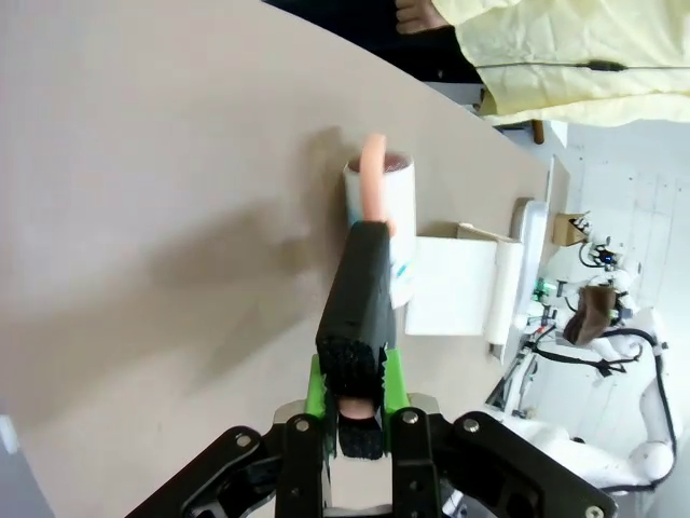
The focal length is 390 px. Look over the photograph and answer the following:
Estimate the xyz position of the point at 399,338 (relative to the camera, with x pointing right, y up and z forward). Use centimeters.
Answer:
(4.7, -6.0, 38.9)

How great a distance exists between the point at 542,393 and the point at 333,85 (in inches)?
177.10

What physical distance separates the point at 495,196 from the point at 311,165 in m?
0.44

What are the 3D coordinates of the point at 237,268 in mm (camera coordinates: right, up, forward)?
(-61, 6, 202)

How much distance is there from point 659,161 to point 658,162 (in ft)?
0.06

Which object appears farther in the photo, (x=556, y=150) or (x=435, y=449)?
(x=556, y=150)

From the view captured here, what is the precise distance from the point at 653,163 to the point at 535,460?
4.35 metres

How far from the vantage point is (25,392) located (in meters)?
0.12

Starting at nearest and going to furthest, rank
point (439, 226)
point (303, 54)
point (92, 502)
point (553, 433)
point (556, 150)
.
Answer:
1. point (92, 502)
2. point (303, 54)
3. point (439, 226)
4. point (553, 433)
5. point (556, 150)

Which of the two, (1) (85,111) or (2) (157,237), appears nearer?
(1) (85,111)

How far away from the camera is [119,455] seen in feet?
0.52

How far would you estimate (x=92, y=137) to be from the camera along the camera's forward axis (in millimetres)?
122

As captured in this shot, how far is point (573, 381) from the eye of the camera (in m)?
3.70

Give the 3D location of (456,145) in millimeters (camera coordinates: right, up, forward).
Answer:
(116, 149, 407)

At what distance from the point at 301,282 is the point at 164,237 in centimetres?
10.2

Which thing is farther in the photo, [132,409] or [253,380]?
[253,380]

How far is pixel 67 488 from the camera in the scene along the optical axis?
0.432 feet

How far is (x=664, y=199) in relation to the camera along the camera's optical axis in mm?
2965

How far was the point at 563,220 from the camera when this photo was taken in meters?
2.29

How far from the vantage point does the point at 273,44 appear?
0.18 metres

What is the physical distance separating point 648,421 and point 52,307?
1298mm

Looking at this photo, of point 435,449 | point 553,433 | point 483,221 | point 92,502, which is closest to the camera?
point 435,449

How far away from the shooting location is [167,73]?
5.49 inches
